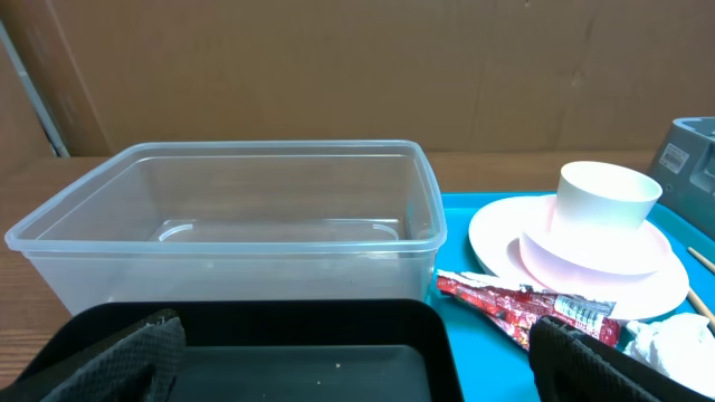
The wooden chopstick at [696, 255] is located 43.0 centimetres from the end effector's fingertips.
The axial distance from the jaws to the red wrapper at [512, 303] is 14.8 centimetres.
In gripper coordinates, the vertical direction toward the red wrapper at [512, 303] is down.
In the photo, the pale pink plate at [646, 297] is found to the right of the gripper.
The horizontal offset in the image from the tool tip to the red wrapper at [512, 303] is 12.0 centimetres right.
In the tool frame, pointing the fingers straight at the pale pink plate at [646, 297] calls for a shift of 23.0 centimetres right and 12.2 centimetres down.
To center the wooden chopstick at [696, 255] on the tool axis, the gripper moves 33.8 centimetres right and 13.4 centimetres down.
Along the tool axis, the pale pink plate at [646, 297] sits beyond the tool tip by 15.4 centimetres.
